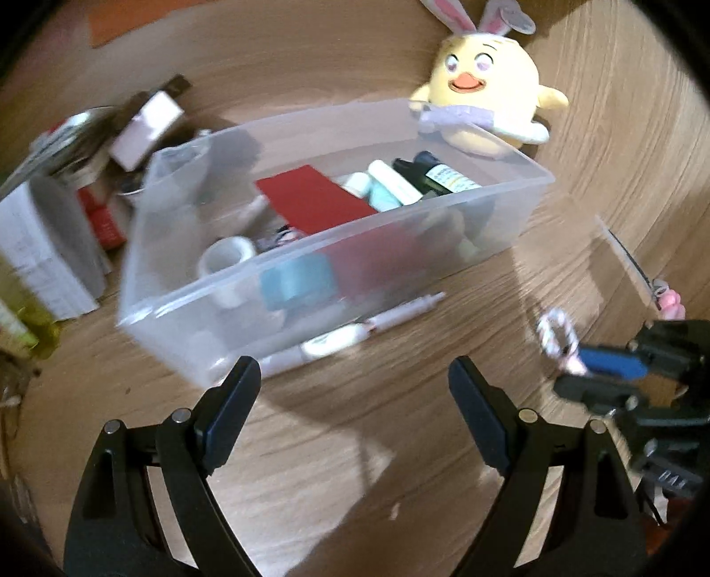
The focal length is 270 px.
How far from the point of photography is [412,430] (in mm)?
122

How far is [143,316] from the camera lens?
0.072 metres

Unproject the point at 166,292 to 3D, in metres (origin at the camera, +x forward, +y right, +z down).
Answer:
(0.102, -0.085, 0.003)

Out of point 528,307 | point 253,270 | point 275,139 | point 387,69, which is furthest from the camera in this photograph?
point 387,69

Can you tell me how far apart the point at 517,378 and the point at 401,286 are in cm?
9.2

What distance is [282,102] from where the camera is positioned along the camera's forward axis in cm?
26.4

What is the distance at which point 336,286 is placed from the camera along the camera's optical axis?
122mm

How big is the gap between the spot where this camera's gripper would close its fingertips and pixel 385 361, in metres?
0.024

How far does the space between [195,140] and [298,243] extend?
0.160 metres

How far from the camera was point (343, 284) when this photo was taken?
0.124 meters

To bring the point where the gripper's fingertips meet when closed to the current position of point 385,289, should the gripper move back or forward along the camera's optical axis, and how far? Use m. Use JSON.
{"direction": "forward", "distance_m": 0.019}

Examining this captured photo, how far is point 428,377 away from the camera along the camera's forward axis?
0.140 m

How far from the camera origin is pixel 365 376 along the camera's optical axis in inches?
5.53

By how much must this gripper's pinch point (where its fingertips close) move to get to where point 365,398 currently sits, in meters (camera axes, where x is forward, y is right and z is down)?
(0.003, 0.006, 0.023)

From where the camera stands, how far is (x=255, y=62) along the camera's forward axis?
8.27 inches

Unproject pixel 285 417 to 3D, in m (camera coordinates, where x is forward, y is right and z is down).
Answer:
(0.125, -0.035, 0.067)

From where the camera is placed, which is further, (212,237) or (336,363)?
(212,237)

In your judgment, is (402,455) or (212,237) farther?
(212,237)

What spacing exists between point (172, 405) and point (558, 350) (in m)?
0.229

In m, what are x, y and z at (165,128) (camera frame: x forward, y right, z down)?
(0.163, -0.164, -0.138)

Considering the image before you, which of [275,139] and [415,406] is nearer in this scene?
[415,406]

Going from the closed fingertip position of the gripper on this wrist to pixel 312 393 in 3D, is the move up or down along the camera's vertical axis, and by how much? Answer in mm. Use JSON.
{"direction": "down", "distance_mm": 21}

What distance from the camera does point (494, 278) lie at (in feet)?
0.604

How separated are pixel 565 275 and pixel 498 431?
19.7 cm

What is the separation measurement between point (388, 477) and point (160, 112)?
1.007 ft

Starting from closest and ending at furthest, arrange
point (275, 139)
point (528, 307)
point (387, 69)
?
point (528, 307) < point (275, 139) < point (387, 69)

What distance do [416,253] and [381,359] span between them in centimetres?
6.1
